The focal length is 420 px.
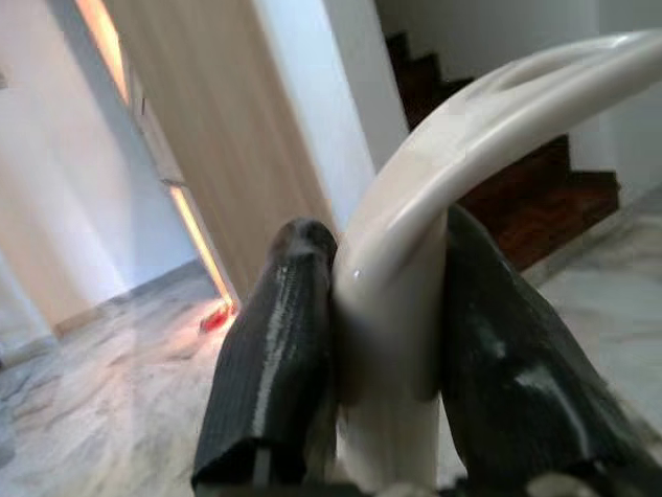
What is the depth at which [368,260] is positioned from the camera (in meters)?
0.063

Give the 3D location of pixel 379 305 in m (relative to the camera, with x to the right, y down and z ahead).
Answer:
(0.007, 0.009, 0.065)

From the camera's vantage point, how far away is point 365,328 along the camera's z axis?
0.067 metres

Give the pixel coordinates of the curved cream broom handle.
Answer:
(457,155)

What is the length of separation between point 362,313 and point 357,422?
0.98 inches

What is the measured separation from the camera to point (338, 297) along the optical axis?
0.069 meters

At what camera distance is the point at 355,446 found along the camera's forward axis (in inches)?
3.26

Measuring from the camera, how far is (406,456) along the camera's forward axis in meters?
0.085

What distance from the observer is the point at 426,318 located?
2.63 inches

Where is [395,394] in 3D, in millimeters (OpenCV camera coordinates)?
(11, 26, 74)

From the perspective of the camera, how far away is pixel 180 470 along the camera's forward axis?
1.257m

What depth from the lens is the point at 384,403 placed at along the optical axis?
0.076m
